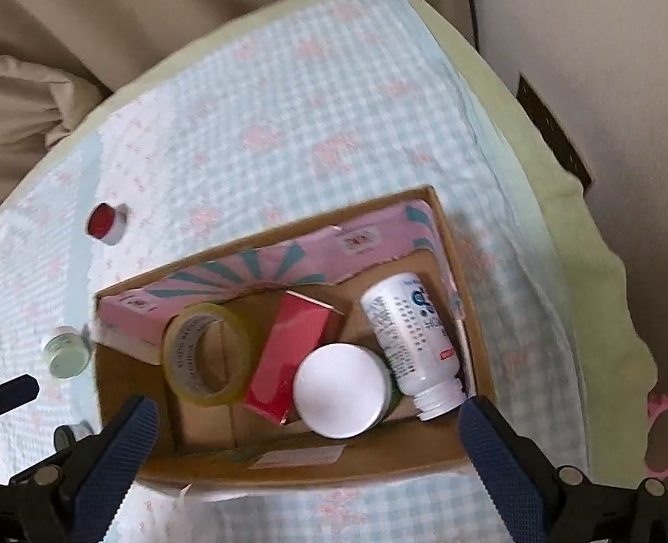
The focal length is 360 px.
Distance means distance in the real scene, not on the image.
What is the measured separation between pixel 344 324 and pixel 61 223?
55.9 centimetres

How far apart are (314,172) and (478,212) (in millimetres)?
170

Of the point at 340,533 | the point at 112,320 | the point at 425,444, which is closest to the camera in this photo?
the point at 425,444

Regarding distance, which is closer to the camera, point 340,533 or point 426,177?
point 340,533

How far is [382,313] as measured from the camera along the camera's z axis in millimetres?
254

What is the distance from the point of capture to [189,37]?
587 mm

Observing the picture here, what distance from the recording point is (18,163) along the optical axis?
2.329 ft

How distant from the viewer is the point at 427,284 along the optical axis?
29.2cm

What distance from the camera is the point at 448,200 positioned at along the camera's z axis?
309mm

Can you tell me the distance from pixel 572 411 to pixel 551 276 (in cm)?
11.4

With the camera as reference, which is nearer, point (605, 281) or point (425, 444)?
point (425, 444)

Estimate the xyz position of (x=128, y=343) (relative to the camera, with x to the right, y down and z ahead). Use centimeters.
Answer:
(-20.4, 6.9, 30.3)

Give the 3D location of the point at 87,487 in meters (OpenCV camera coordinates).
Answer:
(-0.057, 0.049, 0.055)

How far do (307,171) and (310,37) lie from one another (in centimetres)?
24.0

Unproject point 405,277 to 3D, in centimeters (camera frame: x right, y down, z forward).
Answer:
(5.4, 0.4, 26.0)

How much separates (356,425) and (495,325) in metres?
0.139

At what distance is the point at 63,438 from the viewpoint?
1.074 feet

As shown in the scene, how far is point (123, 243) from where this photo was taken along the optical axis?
1.405 ft

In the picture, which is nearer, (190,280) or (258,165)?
(190,280)

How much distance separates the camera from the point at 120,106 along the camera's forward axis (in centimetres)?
54.4

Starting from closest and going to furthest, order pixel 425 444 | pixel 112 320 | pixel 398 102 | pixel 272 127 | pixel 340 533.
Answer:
pixel 425 444 → pixel 340 533 → pixel 112 320 → pixel 398 102 → pixel 272 127

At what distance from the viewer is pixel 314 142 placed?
37.0 cm

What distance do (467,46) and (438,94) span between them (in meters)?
0.139
